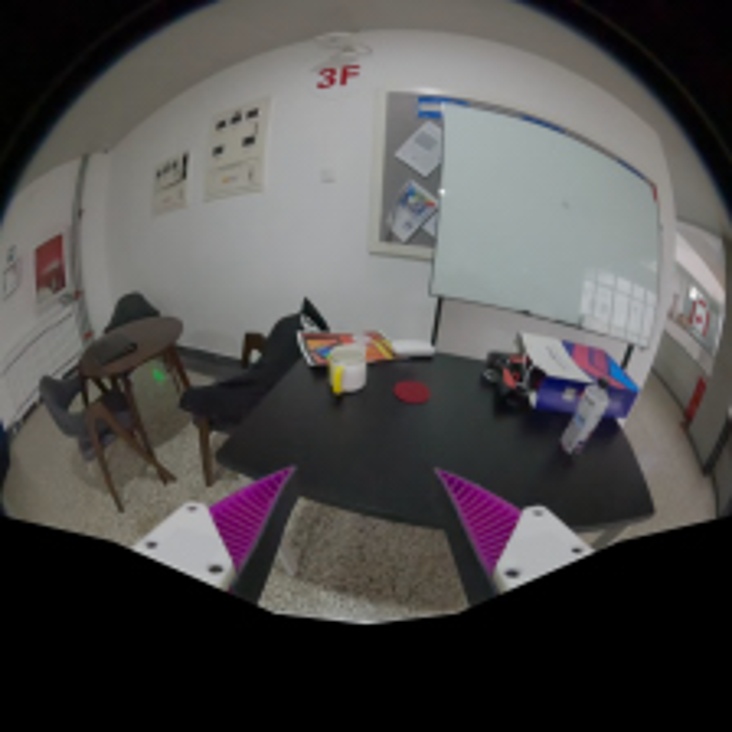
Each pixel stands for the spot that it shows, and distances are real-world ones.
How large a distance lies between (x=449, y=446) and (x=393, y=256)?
1.225 meters

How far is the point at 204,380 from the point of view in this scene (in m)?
2.078

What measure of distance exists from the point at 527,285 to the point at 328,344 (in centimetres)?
81.4

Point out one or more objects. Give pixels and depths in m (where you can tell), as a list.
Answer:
- dark bench (393,459): 0.507 m
- whiteboard (540,204): 0.843 m
- chair (109,419)

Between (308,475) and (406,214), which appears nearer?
(308,475)

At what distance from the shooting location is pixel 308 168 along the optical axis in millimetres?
1345

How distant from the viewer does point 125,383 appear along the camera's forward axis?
3.020 ft

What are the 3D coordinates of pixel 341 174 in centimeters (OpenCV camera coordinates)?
(-14.0, -106.1, 133.4)

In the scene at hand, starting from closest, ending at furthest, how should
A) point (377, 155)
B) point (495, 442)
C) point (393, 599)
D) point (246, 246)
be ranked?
point (495, 442) < point (393, 599) < point (377, 155) < point (246, 246)

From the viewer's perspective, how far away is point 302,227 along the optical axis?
60.46 inches

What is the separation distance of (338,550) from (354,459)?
82.1 cm

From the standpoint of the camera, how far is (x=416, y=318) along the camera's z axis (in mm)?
1634

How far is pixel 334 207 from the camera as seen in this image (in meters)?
1.439

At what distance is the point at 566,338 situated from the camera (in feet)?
4.569

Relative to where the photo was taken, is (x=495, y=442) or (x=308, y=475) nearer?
(x=308, y=475)

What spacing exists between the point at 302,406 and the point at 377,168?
1.324 metres

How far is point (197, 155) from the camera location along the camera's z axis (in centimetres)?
138.0

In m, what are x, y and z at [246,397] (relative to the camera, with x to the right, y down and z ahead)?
(-0.402, 0.107, 0.899)
